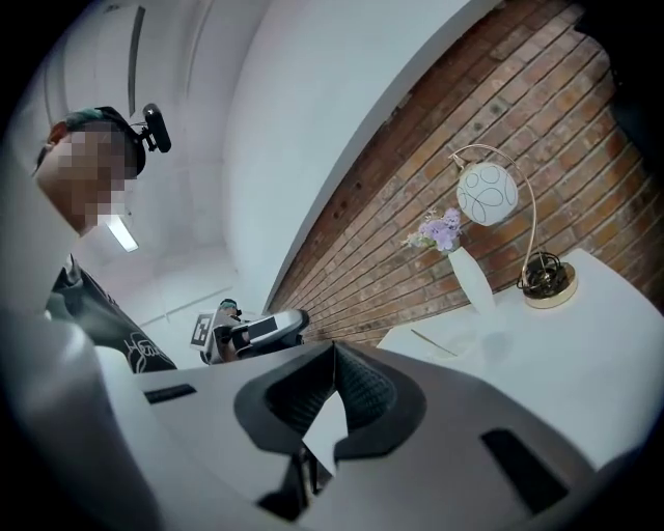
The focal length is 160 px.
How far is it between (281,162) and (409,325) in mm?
1019

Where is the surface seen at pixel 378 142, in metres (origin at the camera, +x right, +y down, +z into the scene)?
(0.168, -0.464, 0.495)

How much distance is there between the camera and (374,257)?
696 mm

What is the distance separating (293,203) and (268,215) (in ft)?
1.156

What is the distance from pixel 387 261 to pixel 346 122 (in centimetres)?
54.7

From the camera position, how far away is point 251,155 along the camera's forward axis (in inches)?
36.97

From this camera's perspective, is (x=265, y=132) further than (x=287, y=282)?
No

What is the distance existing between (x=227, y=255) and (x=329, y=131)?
123.43 inches

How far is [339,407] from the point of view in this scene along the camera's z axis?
387 mm

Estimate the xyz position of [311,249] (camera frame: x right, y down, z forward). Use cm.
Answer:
(-14.5, -10.4, 102.8)

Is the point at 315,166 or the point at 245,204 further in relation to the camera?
the point at 245,204

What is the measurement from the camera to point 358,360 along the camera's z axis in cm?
7.9

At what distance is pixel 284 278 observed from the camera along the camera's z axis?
1.523 meters

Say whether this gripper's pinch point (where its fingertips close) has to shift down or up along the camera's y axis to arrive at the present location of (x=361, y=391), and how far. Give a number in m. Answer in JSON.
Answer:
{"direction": "down", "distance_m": 0.018}

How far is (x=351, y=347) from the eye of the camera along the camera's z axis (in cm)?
9.3

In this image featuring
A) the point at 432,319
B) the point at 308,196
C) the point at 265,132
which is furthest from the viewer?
the point at 265,132

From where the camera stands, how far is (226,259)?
2734 millimetres

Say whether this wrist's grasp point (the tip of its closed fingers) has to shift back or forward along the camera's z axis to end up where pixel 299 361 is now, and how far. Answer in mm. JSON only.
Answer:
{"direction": "back", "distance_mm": 32}

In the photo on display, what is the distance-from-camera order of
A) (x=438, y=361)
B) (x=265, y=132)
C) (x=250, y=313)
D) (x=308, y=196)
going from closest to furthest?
(x=438, y=361) → (x=308, y=196) → (x=265, y=132) → (x=250, y=313)

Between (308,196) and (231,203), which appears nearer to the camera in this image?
(308,196)

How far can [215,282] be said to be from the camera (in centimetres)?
244.9

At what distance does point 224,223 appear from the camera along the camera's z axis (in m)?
2.422

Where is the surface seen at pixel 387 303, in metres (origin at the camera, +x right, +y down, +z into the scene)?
(0.258, 0.184, 0.721)

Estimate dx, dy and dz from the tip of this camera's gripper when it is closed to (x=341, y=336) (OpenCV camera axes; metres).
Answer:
(0.069, 0.487, 1.017)

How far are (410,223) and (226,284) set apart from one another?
303.1 cm

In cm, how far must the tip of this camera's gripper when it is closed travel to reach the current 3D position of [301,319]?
10.6

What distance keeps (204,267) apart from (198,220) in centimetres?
89.7
